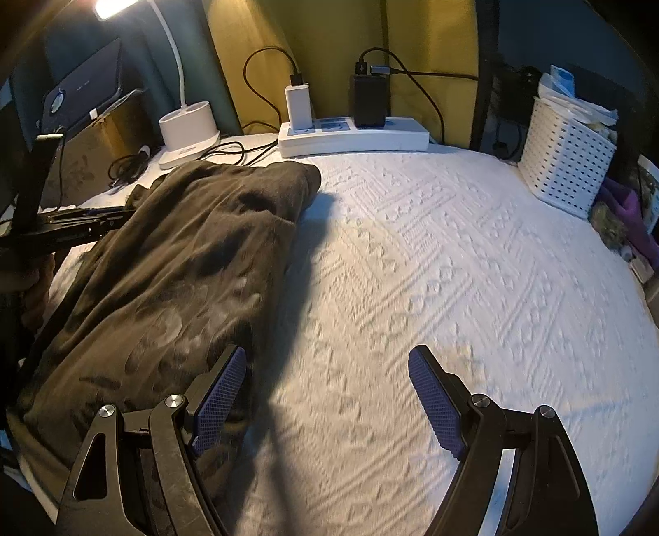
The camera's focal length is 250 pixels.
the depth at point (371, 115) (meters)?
Roughly 0.249 meters from the viewpoint.

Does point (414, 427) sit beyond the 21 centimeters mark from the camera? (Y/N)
N

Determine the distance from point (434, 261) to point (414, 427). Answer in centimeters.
The distance is about 11.2 centimeters.

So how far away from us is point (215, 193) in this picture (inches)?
Its depth is about 7.4 inches.

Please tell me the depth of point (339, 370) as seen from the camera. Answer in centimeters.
I'd estimate 13.1 centimeters.

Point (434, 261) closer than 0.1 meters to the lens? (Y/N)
N

